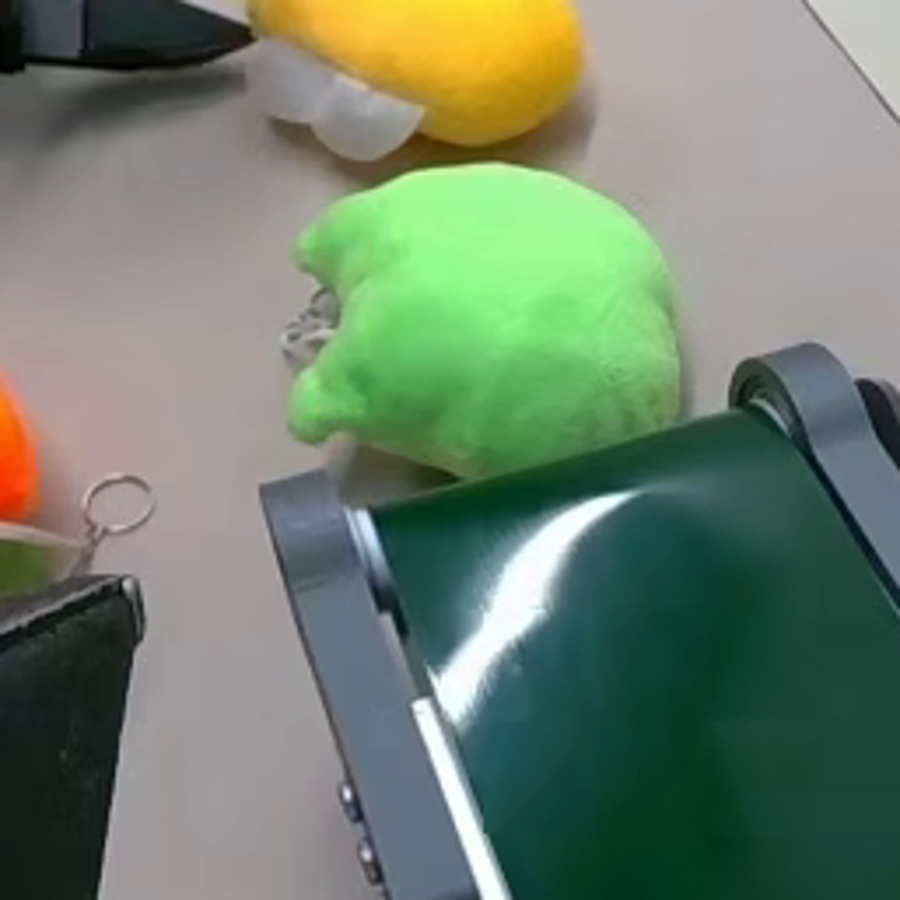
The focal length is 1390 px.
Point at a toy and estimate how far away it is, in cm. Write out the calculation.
Position in the image: (411, 26)
Endpoints: (257, 33), (579, 33)
Apparent size = 579 - 257 = 322 px
Actual size ≈ 9.4 cm
Distance from the camera = focal length * actual size / apparent size = 1390 * 9.4 / 322 = 40.6 cm
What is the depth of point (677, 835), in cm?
22.0
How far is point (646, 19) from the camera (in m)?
0.442
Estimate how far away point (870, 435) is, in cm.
26.1
